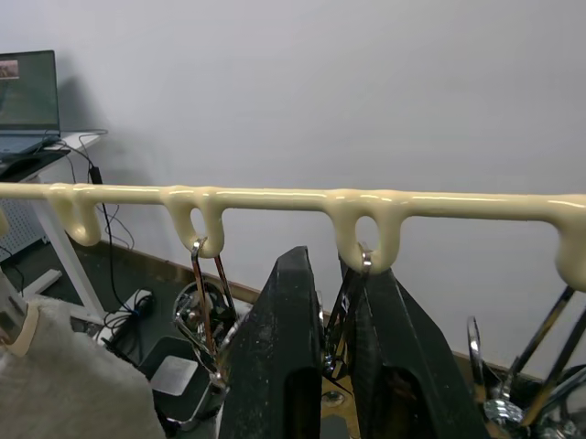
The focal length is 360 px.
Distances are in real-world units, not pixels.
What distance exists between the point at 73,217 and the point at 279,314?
60 millimetres

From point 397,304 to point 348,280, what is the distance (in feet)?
0.038

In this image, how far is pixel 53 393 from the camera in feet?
0.804

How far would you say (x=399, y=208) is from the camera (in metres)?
0.066

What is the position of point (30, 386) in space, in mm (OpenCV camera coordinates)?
(-173, 112, 234)

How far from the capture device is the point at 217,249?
87 millimetres

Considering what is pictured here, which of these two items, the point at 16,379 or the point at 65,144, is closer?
the point at 16,379

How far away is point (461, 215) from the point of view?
0.064 metres

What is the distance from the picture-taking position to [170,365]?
965mm

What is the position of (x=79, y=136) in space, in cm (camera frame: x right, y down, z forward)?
(-58.6, -21.9, 97.2)

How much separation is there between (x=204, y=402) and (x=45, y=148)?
2.496 feet

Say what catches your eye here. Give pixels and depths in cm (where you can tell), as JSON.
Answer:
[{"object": "laptop", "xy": [22, 101]}, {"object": "metal clip", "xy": [343, 302], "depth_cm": 8.0}]

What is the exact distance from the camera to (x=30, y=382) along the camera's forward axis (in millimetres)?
233

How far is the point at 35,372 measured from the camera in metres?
0.235

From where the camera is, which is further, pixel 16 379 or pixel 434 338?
pixel 16 379

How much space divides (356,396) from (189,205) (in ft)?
0.178

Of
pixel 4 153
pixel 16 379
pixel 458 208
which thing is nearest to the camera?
pixel 458 208

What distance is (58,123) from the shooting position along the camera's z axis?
0.936 meters
